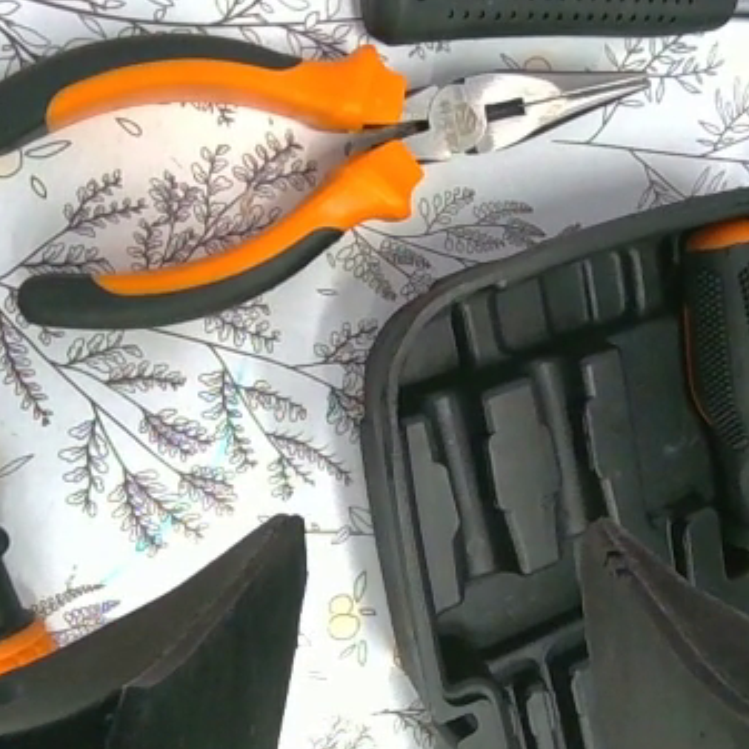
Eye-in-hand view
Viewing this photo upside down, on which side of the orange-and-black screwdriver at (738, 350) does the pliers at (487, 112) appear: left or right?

Right

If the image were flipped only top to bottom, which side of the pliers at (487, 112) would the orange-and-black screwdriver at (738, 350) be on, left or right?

Right

